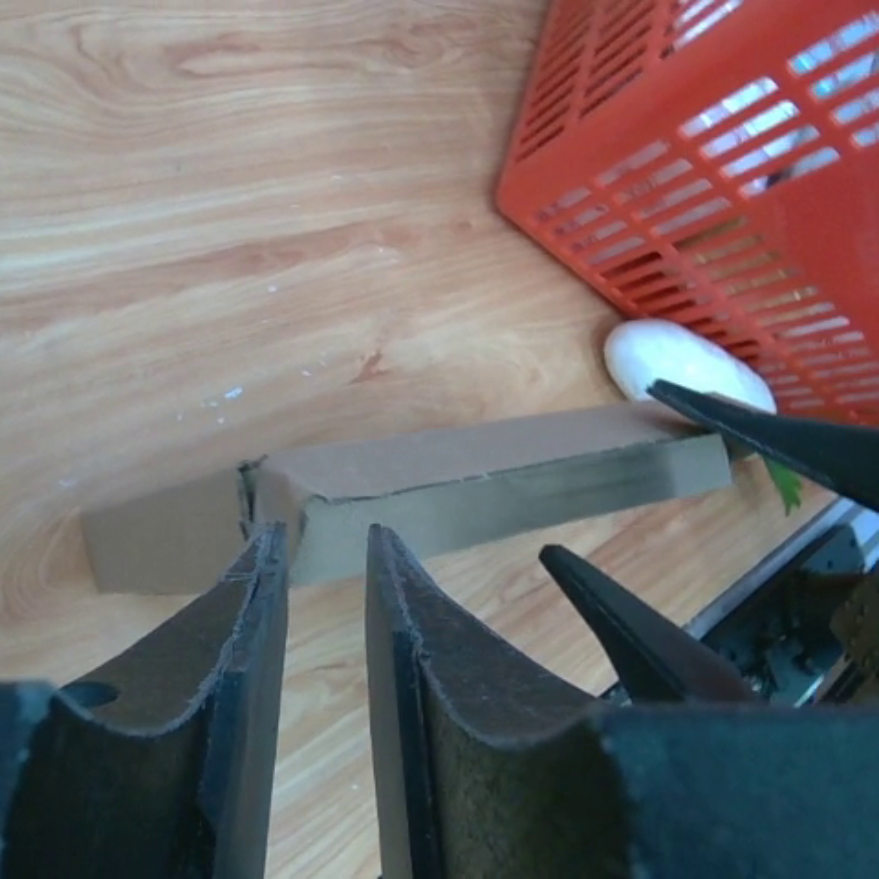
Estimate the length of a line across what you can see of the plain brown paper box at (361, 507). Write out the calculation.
Actual size ≈ 23.1 cm
Edges: (89, 546), (727, 455)
Size in the image = √((727 − 89)² + (546 − 455)²) = 644 px
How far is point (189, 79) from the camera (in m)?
0.35
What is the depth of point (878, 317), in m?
0.40
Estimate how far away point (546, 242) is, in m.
0.44
